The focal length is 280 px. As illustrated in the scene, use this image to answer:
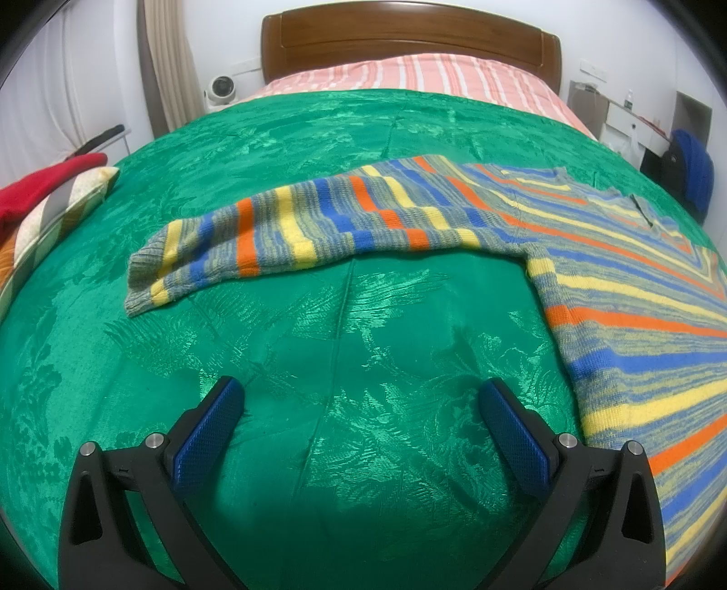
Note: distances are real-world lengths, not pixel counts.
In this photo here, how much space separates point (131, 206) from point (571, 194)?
1.523ft

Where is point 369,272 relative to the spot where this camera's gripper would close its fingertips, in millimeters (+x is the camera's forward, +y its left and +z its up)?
(1, -5, 48)

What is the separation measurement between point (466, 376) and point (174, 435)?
3.97 inches

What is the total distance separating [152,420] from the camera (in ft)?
0.273

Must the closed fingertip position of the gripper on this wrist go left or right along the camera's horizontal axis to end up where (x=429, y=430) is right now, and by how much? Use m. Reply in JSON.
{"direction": "right", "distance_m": 0.024}

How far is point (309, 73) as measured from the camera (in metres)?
1.177

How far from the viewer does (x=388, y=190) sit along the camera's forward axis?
0.179m

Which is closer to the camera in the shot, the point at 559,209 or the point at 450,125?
the point at 559,209

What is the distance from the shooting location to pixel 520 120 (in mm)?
500

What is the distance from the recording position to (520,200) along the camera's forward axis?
0.189 metres

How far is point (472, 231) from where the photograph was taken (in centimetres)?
14.6

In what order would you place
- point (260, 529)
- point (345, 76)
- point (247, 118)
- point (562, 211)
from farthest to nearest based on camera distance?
point (345, 76), point (247, 118), point (562, 211), point (260, 529)

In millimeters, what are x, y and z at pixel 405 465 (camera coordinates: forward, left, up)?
(79, -14, -53)

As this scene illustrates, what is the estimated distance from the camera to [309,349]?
10.7cm

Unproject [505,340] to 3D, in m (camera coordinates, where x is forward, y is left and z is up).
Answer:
(0.107, -0.061, -0.017)

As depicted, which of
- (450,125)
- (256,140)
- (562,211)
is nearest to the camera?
(562,211)

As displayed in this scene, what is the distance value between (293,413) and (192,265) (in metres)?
0.098

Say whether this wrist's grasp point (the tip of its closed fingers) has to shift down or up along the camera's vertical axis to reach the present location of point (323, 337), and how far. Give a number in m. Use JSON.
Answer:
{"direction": "up", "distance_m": 0.020}

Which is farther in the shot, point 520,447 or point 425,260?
point 425,260

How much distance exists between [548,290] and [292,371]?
0.124m

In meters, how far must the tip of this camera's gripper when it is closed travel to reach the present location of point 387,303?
0.037

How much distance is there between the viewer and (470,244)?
0.463ft

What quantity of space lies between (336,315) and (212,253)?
0.265 ft

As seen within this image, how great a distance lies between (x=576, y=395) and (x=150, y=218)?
0.313 meters

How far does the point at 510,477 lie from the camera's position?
0.071 meters

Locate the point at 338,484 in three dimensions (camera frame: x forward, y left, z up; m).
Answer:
(0.075, 0.007, -0.058)

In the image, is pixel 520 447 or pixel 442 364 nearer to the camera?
pixel 520 447
